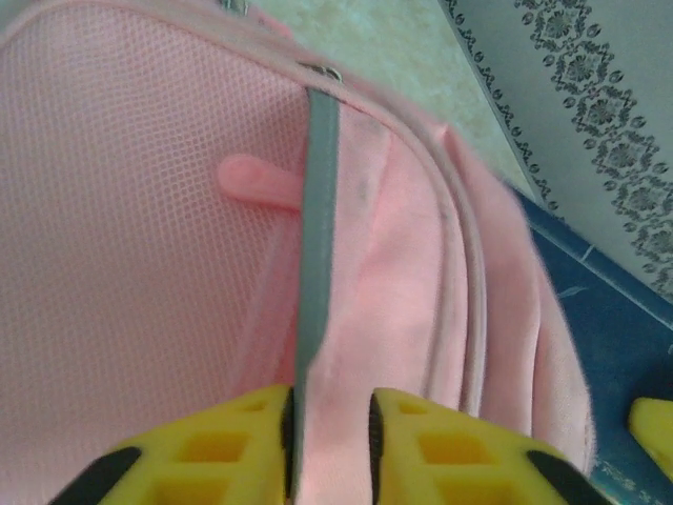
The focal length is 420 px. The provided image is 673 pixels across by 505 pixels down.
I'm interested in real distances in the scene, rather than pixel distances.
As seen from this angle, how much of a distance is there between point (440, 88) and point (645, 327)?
368 mm

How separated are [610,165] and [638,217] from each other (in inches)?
2.92

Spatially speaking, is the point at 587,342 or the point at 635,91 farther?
the point at 635,91

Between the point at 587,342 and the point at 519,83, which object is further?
the point at 519,83

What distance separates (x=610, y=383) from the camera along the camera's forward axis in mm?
171

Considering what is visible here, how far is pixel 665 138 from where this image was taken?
46.6cm

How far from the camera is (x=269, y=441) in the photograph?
6.9cm

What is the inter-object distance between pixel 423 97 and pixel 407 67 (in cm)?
3.7

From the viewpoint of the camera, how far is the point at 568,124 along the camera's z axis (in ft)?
1.75

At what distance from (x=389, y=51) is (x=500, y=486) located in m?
0.46

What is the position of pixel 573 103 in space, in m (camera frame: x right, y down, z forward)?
(0.310, -0.193, 0.520)

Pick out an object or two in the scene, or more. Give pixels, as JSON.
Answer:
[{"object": "grey strip", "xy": [319, 210]}]

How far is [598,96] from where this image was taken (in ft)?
1.63

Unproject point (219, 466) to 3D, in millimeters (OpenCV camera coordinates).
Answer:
(-16, 31, 61)

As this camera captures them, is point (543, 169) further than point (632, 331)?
Yes

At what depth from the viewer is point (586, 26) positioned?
18.83 inches

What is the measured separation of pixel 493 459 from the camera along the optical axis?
64 millimetres

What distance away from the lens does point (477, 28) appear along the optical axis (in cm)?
57.2
